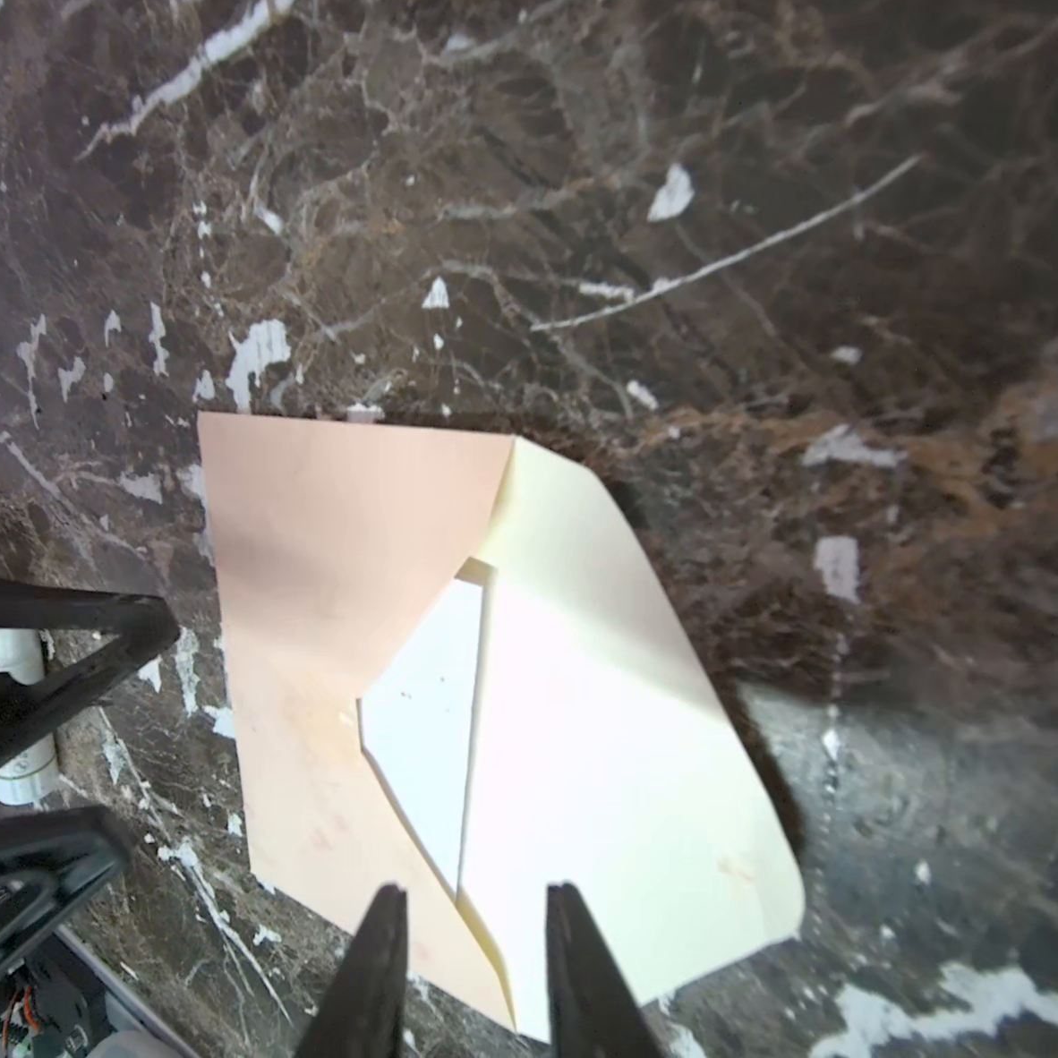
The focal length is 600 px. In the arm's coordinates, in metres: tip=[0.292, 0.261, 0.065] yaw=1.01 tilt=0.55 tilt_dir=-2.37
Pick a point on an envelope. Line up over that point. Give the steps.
Envelope: pixel (433, 563)
Going straight down, the gripper lands at: (585, 689)
Offset right in the image ≈ -0.041 m
Offset up in the image ≈ 0.019 m
Image right, in the arm's axes = (cos(yaw), sin(yaw)) = (cos(1.01), sin(1.01)) = (0.532, 0.847)
Image up, in the arm's axes = (-sin(yaw), cos(yaw)) = (-0.847, 0.532)
Move = offset right · image right + offset up · image up = -0.041 · (0.532, 0.847) + 0.019 · (-0.847, 0.532) = (-0.038, -0.025) m
New position = tip + move = (0.292, 0.261) + (-0.038, -0.025) = (0.254, 0.236) m
Distance to move = √((-0.038)² + (-0.025)²) = 0.045 m
Lined up already (within 0.02 m)? 0.045 ≥ 0.02, so no
